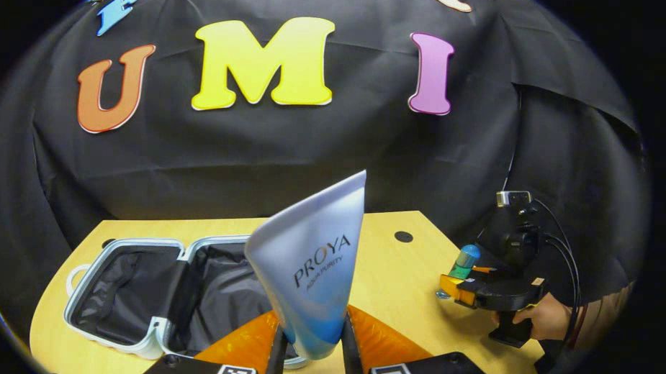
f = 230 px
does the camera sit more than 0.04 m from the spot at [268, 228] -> Yep
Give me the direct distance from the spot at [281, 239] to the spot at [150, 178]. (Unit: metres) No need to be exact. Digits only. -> 0.64
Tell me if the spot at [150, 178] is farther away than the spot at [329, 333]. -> Yep
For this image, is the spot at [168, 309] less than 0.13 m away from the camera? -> Nope
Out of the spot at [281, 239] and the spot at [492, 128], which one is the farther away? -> spot at [492, 128]
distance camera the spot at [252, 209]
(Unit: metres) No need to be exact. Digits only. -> 0.61
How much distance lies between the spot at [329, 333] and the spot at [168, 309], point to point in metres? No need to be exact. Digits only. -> 0.29
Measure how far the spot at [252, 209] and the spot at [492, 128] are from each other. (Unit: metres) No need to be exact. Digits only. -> 0.87
